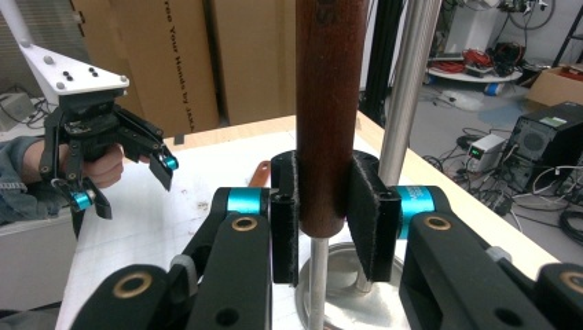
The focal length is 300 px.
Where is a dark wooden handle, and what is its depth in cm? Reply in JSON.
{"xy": [330, 19], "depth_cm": 7.4}
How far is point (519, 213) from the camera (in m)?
1.375
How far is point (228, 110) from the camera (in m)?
1.888
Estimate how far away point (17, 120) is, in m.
1.795
